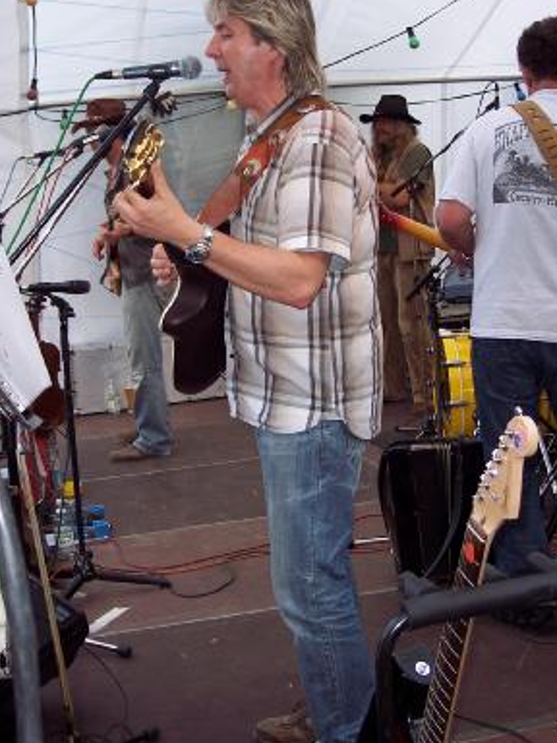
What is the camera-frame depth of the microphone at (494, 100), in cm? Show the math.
Edges: (497, 83), (484, 114)
True size across the line of sight ~ 17.8 cm
Apparent size = sqrt((497 - 484)**2 + (114 - 83)**2) = 34 px
Focal length ~ 1090 px
Depth = focal length * true size / apparent size = 1090 * 17.8 / 34 = 570.6 cm
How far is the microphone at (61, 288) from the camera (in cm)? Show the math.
Edges: (25, 288), (91, 286)
True size across the line of sight ~ 21.7 cm
Apparent size = sqrt((91 - 25)**2 + (288 - 286)**2) = 66 px
Depth = focal length * true size / apparent size = 1090 * 21.7 / 66 = 358.4 cm
